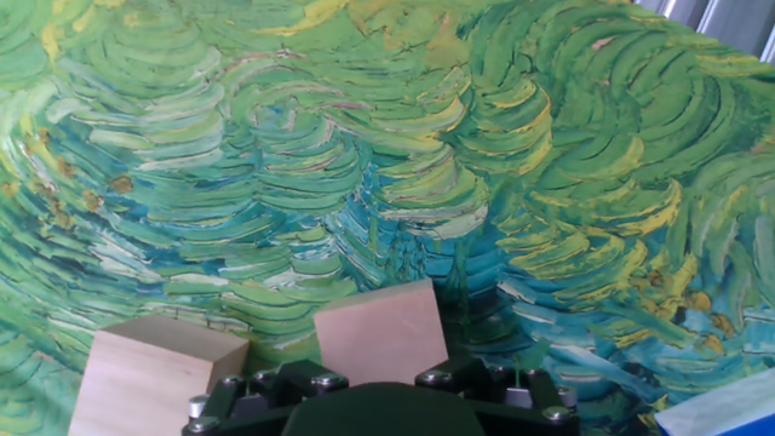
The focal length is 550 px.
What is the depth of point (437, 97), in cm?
31.8
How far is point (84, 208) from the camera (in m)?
0.326
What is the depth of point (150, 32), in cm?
32.9
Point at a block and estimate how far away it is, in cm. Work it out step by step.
Location: (380, 334)
Opposite edges: (321, 352), (441, 326)
Apparent size = sqrt((441 - 321)^2 + (352 - 326)^2) = 123 px
Physical size ≈ 5.8 cm
Distance from the camera = focal length * physical size / apparent size = 550 * 5.8 / 123 = 25.9 cm
